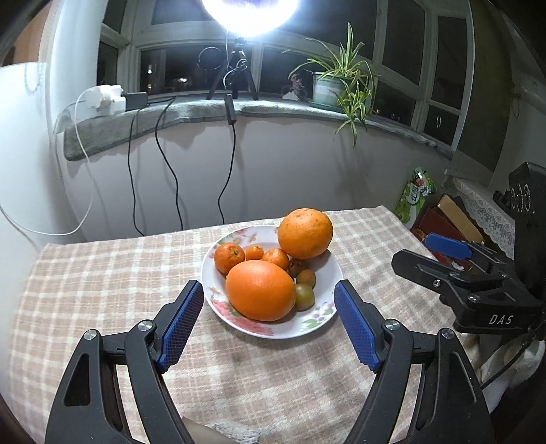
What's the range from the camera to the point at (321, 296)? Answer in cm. 24.6 centimeters
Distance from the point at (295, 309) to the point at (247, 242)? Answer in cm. 12.0 centimeters
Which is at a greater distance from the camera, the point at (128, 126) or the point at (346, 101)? the point at (346, 101)
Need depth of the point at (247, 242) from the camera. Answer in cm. 30.6 centimeters
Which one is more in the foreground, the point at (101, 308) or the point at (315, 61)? the point at (101, 308)
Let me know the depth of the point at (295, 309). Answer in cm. 23.6 centimeters
